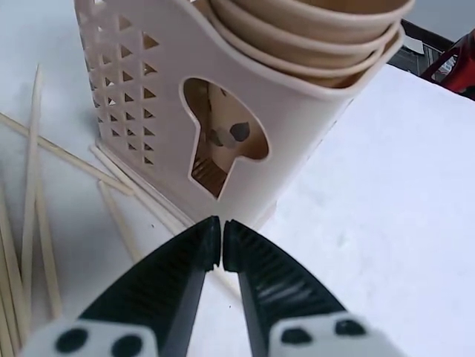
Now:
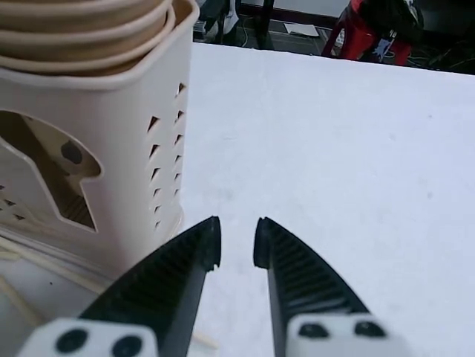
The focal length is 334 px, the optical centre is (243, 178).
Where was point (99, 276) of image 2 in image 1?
hidden
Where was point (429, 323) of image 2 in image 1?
out of view
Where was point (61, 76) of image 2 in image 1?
[291, 77]
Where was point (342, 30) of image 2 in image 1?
[453, 56]
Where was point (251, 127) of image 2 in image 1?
[357, 139]
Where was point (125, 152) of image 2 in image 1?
[295, 150]
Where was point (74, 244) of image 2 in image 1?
[184, 200]
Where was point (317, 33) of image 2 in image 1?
[423, 51]
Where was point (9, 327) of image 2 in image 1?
[111, 253]
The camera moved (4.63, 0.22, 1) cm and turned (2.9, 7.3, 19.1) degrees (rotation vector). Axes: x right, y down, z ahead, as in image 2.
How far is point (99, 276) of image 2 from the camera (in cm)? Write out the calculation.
Same point in image 1: hidden, so can't triangulate
Depth ~ 22.1 cm
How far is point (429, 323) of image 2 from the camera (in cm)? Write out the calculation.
Same point in image 1: out of view, so can't triangulate
Depth ~ 24.0 cm
